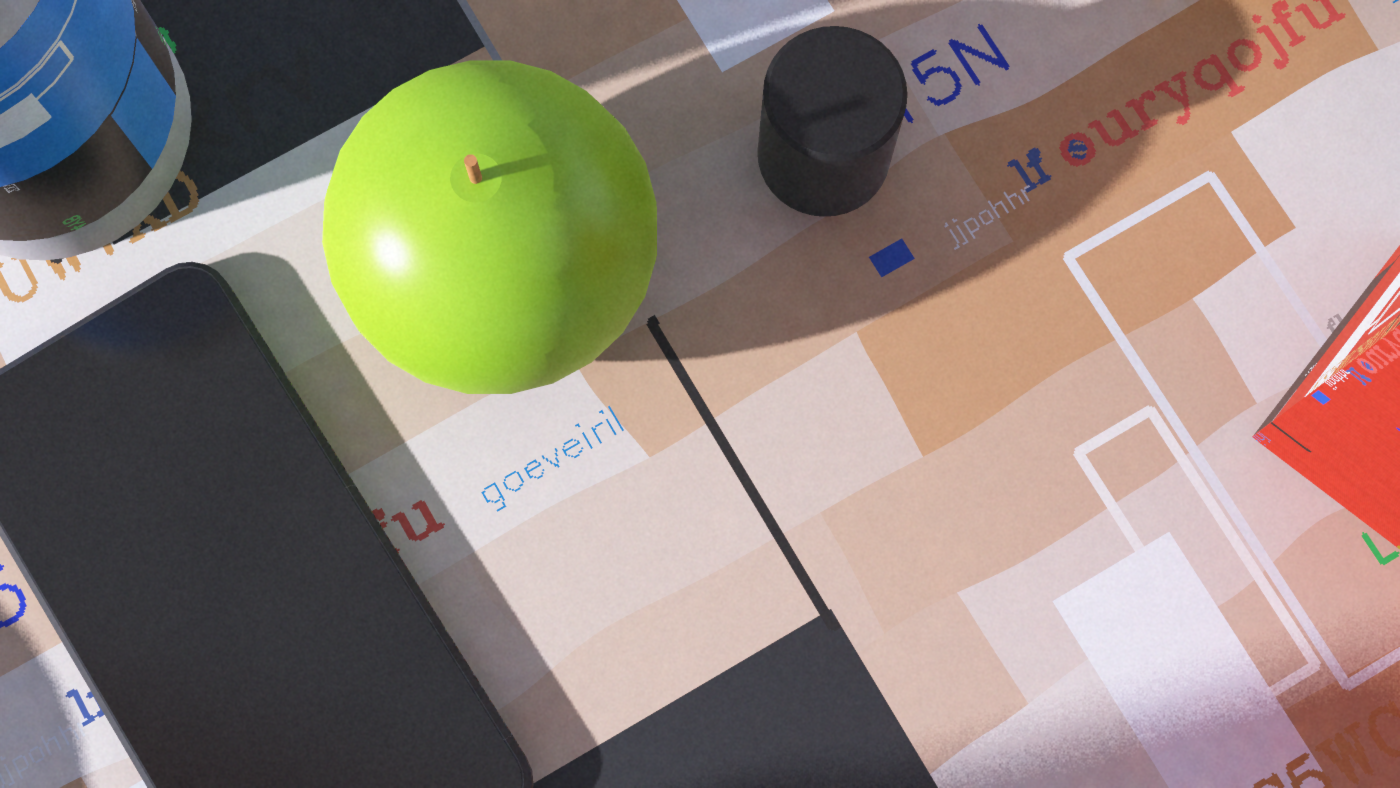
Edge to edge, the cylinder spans 0.03 m.
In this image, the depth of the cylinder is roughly 0.43 m.
